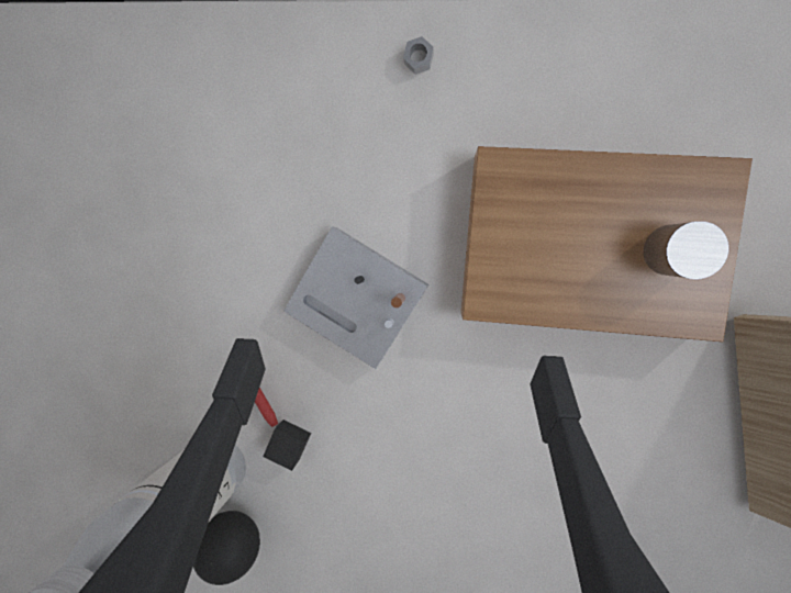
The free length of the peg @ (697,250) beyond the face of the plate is 0.025 m.
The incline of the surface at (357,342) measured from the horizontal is 0 deg.
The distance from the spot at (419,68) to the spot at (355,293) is 0.139 m.
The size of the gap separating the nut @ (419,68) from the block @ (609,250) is 0.058 m.
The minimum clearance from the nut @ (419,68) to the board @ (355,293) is 0.104 m.
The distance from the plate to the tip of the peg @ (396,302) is 0.023 m.
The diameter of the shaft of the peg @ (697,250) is 0.027 m.
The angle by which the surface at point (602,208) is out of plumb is 90 deg.
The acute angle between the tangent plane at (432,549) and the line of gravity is 90 deg.
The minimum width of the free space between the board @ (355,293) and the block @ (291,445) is 0.066 m.
